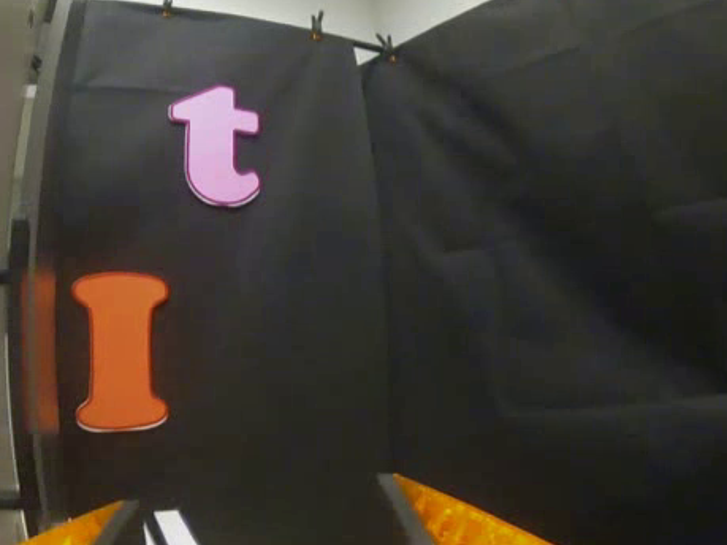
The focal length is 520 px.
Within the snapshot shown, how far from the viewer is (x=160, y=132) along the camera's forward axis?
89.7 centimetres

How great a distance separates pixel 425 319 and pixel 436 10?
4.750ft

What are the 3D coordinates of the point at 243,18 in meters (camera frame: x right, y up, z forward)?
(-0.266, 0.733, 1.109)

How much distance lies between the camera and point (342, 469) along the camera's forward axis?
0.987 m

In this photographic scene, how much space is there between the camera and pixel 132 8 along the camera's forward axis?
0.965 m

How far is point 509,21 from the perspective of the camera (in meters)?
0.978

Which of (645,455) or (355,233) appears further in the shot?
(355,233)

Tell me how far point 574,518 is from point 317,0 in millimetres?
2098

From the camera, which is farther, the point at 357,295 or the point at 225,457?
the point at 357,295

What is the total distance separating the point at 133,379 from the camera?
0.770 m

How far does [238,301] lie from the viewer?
3.009 feet

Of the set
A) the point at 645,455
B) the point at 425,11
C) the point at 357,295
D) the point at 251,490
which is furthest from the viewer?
the point at 425,11

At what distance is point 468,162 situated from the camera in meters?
1.044

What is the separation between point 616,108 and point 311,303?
73.4 cm

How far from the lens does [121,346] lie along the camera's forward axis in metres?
0.765

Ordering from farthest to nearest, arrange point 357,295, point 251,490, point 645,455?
point 357,295
point 251,490
point 645,455

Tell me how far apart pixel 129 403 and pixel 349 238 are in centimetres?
58.8

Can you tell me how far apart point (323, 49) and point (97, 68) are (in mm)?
579

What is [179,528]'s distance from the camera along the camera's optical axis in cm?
55.2

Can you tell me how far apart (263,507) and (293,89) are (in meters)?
1.031

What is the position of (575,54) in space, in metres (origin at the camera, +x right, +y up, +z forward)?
(0.445, 0.474, 0.859)

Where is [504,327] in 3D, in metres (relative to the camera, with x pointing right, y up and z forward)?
(0.272, -0.114, 0.939)

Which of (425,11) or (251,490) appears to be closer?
(251,490)
